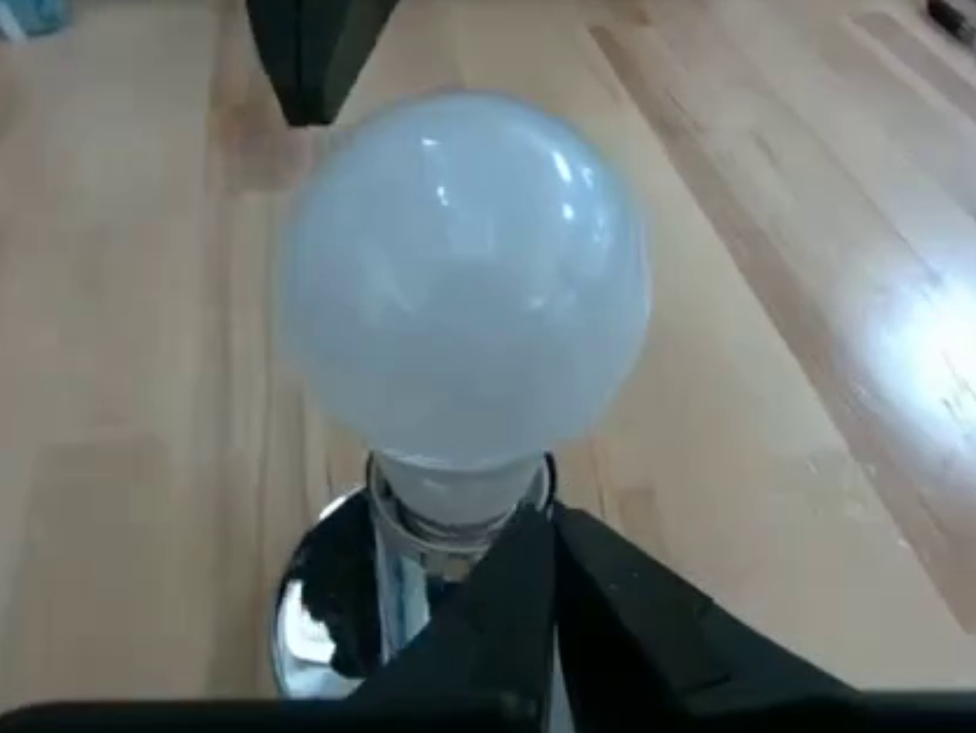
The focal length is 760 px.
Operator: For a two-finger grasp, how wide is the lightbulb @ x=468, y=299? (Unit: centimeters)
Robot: 5.0
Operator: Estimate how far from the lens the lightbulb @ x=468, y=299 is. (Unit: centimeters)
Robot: 9.3
